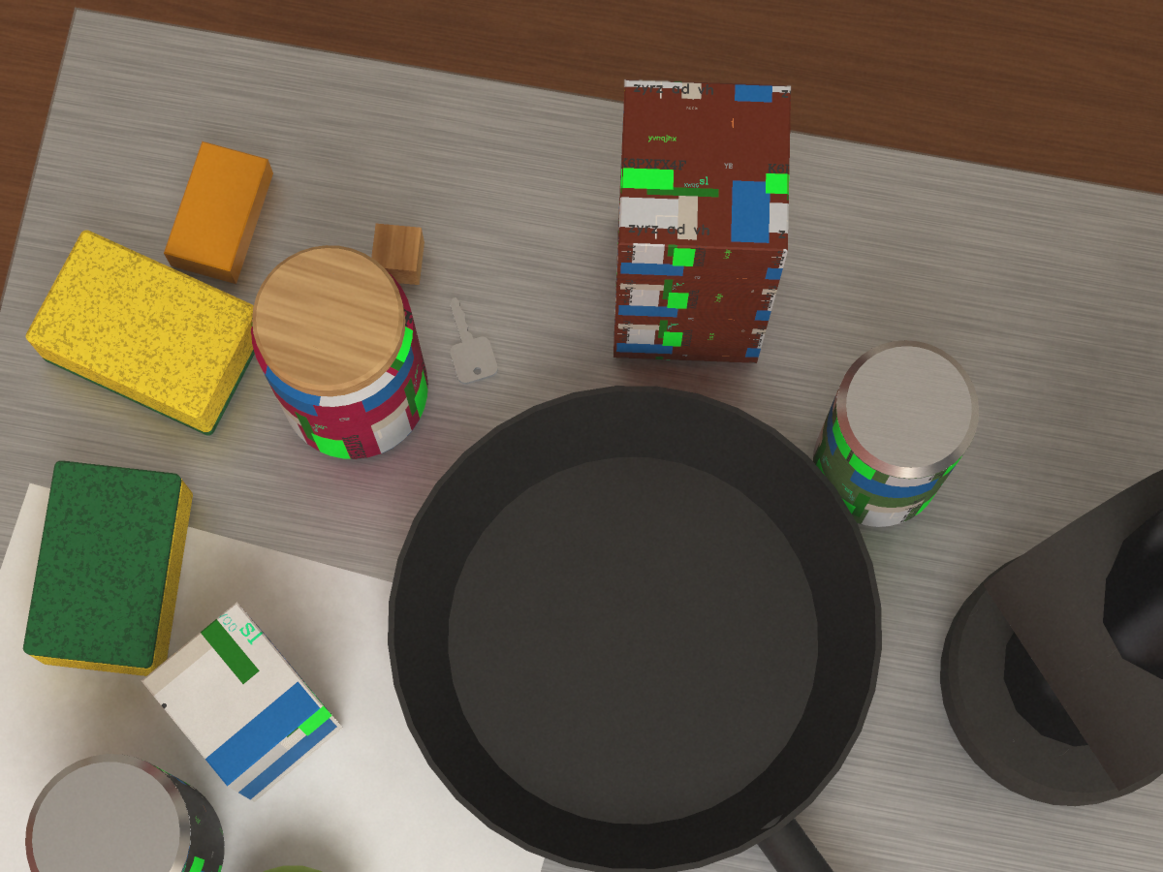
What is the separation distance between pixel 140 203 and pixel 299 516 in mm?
191

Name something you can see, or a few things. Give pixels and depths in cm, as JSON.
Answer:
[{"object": "key", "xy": [471, 352], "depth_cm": 119.4}, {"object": "jar", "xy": [340, 351], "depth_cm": 105.8}]

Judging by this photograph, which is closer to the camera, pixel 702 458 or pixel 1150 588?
pixel 1150 588

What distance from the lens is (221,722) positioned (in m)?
1.060

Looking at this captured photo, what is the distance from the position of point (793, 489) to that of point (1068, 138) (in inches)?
42.84

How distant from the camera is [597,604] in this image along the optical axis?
3.810 ft

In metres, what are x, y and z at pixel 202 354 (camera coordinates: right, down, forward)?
(-0.190, -0.041, 1.155)

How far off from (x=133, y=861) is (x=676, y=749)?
0.904 feet

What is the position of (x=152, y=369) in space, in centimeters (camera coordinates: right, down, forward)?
(-21.4, -3.3, 115.3)

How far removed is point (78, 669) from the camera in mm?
1158

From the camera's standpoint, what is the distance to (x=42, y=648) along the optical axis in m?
1.120

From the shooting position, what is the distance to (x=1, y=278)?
2106 millimetres

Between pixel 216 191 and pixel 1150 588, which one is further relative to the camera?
pixel 216 191

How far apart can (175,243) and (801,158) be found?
331mm

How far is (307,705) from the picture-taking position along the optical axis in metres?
1.062

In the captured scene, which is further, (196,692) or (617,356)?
(617,356)

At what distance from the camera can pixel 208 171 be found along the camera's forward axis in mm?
1196

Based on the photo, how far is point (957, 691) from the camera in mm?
1122
